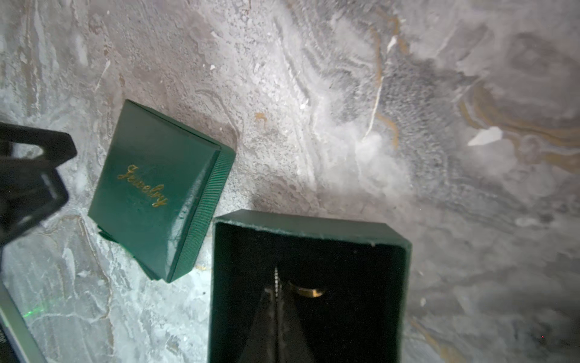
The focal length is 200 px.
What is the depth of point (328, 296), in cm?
11.1
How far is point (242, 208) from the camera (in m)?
0.128
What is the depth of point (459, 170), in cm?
9.6
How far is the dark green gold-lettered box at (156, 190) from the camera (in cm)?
11.8
